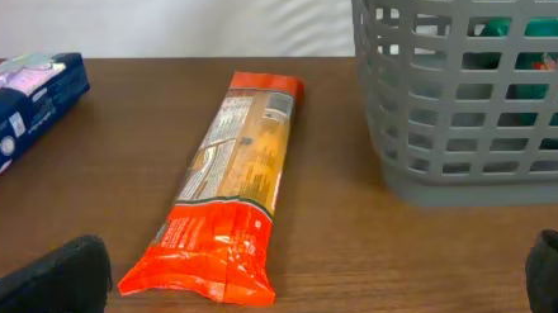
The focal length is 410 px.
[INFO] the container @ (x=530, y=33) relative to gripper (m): 0.121 to the right, then 0.007 up, then 0.169 forward
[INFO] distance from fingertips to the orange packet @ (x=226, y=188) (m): 0.230
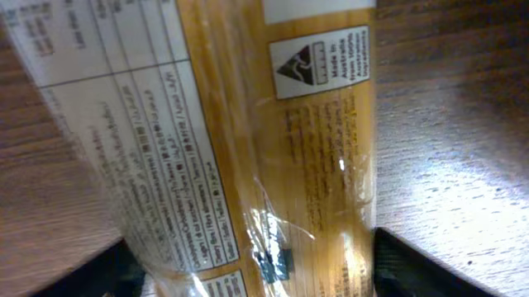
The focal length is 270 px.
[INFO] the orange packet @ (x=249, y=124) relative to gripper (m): 0.002 to the left, then 0.053 up, then 0.020 back
